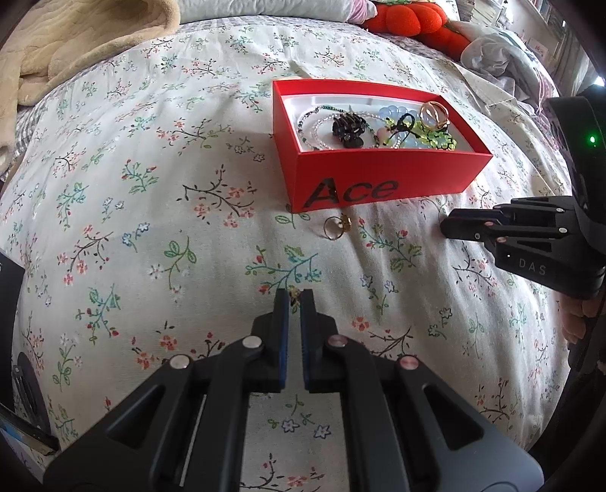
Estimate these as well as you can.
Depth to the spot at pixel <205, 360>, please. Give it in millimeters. About 72 millimetres
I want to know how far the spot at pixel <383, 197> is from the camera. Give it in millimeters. About 168 millimetres
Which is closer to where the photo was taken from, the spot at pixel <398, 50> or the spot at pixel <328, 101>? The spot at pixel <328, 101>
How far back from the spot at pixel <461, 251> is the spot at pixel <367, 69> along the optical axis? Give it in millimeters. About 169 millimetres
